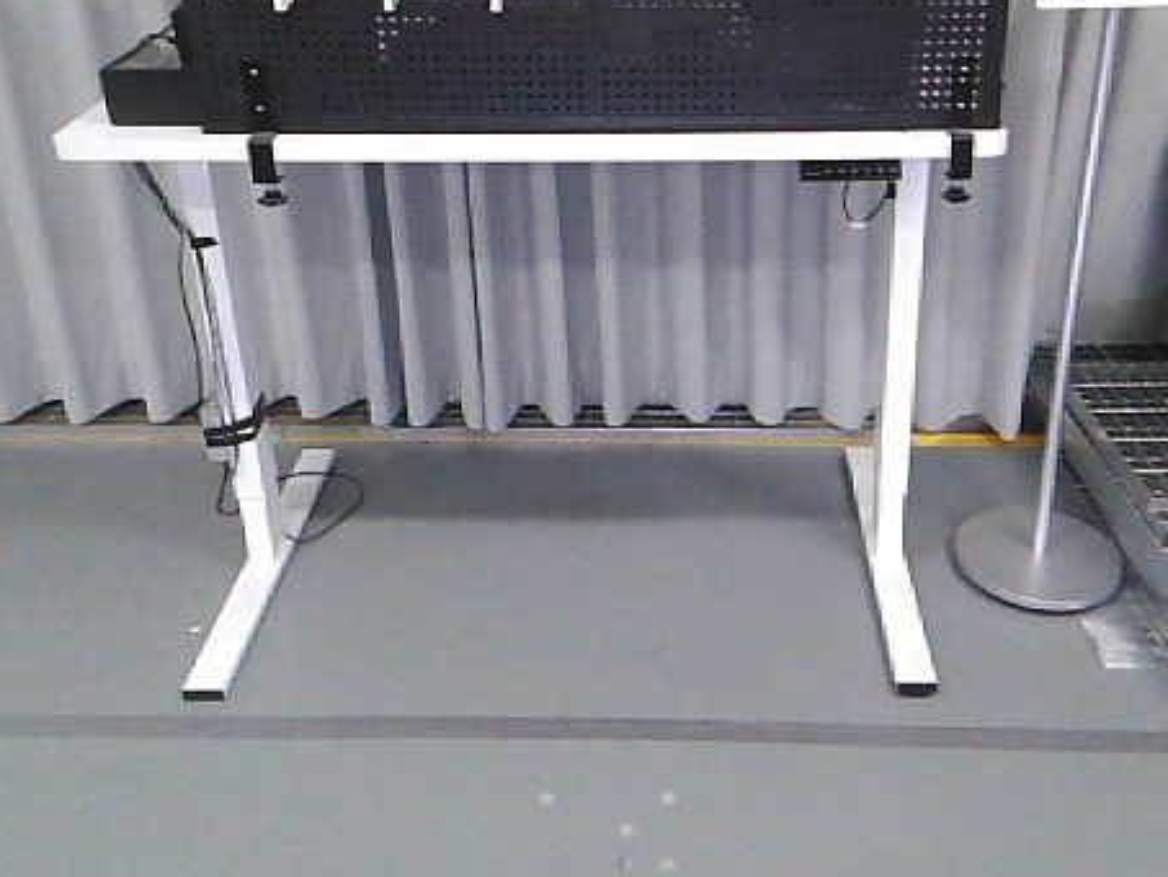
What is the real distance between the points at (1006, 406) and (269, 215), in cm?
147.5
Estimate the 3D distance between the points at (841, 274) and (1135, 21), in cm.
70.6
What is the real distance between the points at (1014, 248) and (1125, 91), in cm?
37.6
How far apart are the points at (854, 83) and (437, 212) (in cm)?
108.1
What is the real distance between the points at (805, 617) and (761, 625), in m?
0.08
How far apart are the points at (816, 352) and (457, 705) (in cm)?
100.3
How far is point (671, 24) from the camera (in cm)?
152.4
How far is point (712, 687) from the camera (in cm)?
188.9
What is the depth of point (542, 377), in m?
2.52
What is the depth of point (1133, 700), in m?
1.91
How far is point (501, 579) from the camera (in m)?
2.13
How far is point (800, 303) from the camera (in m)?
2.50
